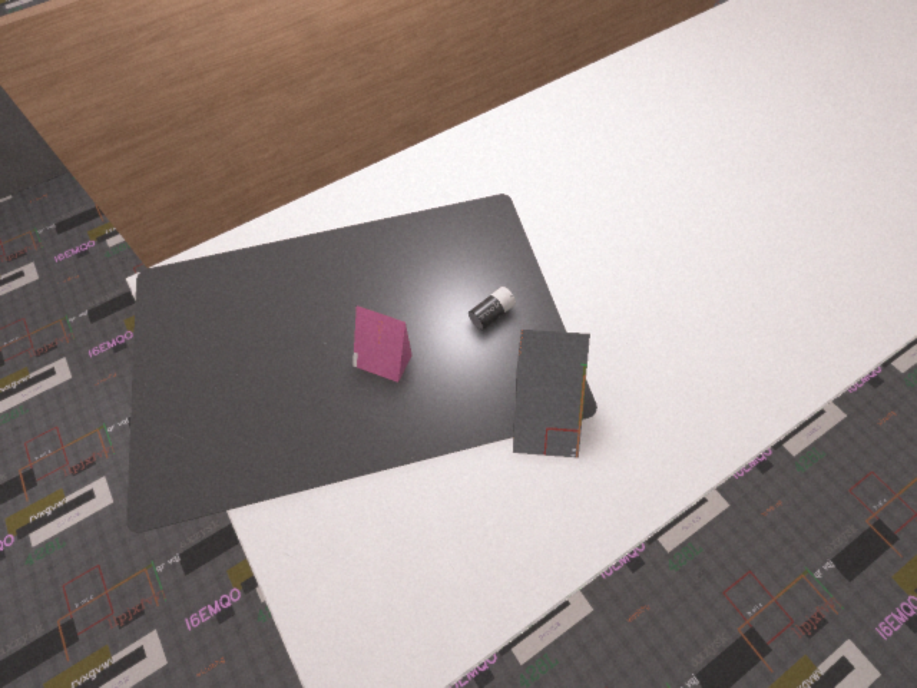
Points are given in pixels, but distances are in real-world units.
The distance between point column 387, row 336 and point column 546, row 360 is 166 millimeters.
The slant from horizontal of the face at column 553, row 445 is 42 deg.
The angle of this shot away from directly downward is 31 deg.
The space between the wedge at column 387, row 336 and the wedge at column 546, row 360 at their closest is 117 millimeters.
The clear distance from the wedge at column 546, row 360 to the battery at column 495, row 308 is 59 millimeters.
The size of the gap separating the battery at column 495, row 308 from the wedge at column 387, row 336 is 77 millimeters.
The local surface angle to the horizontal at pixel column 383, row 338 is 62 deg.
